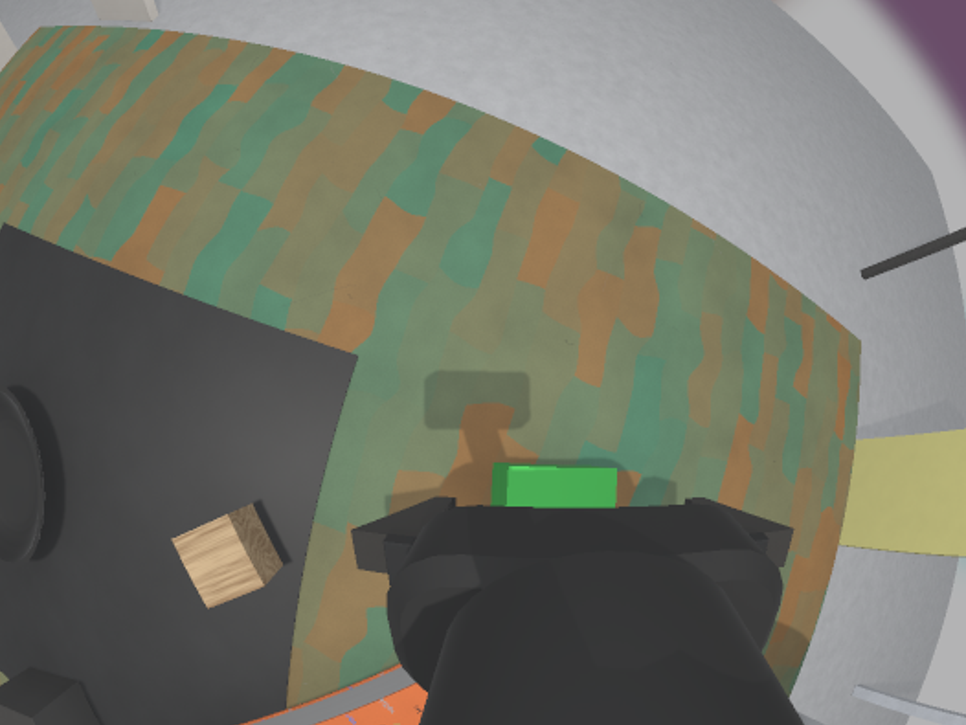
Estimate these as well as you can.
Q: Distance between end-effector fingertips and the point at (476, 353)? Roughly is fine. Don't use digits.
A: Eighty-three millimetres
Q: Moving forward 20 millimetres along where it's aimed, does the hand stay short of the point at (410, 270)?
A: Yep
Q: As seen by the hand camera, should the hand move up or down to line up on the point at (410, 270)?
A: Up
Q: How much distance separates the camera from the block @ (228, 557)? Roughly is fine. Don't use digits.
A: One hundred eighteen millimetres
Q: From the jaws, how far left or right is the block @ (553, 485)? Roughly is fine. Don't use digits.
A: Left by seven millimetres
